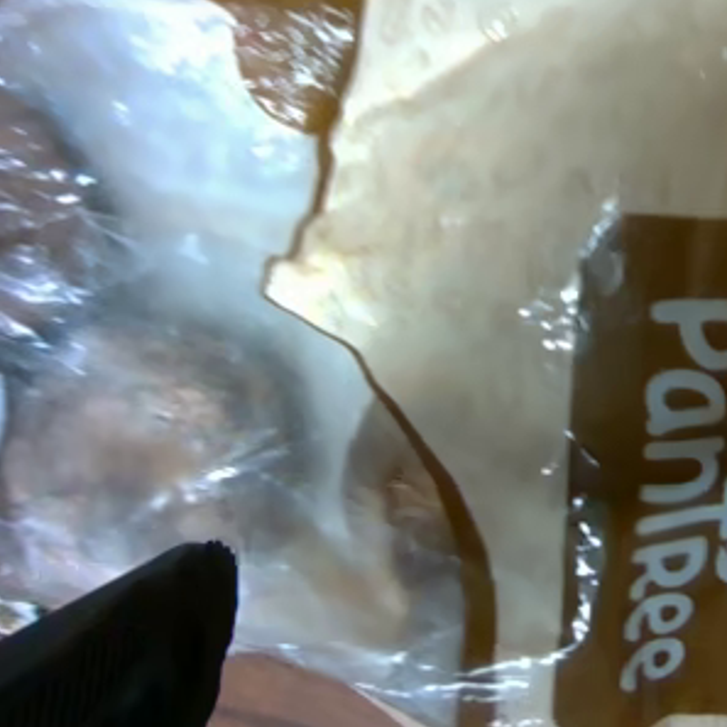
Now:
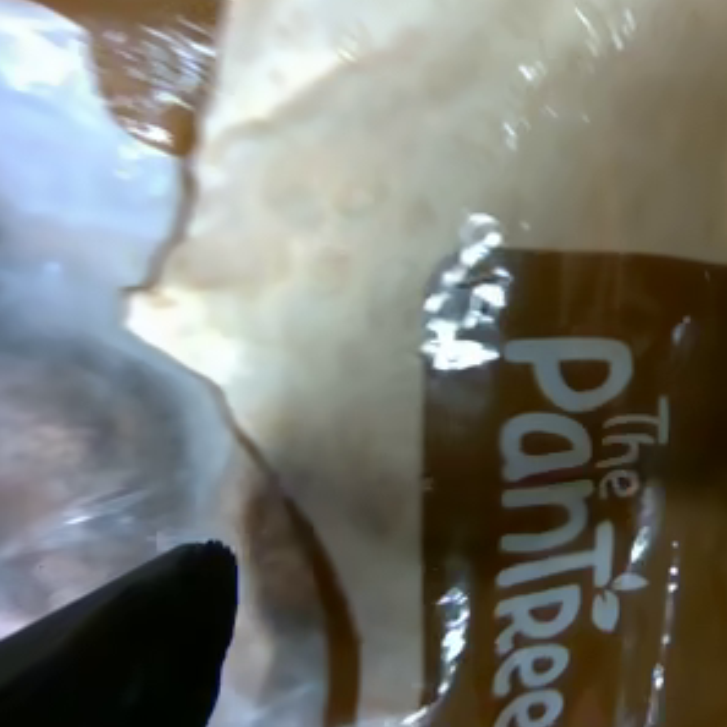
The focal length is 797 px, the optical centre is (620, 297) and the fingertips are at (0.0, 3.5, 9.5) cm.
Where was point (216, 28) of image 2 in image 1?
[356, 13]
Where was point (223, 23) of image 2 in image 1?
[363, 8]
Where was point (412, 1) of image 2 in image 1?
out of view
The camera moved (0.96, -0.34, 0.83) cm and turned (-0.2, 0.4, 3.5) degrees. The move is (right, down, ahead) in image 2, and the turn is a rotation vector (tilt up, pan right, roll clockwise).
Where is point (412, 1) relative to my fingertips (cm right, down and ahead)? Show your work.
Same point in image 1: out of view, so can't triangulate
Estimated depth ≈ 9.3 cm
Right of the camera = (x − centre x) × depth / focal length = (412 − 620) × 9.3 / 797 = -2.4 cm
Down from the camera = (y − centre y) × depth / focal length = (1 − 297) × 9.3 / 797 = -3.5 cm
Offset = (right, down, depth) − fingertips = (-2.4, -3.5, 9.3) − (0.0, 3.5, 9.5) = (-2.4, -7.0, -0.2) cm
Would closing now pinch that exact spot? no
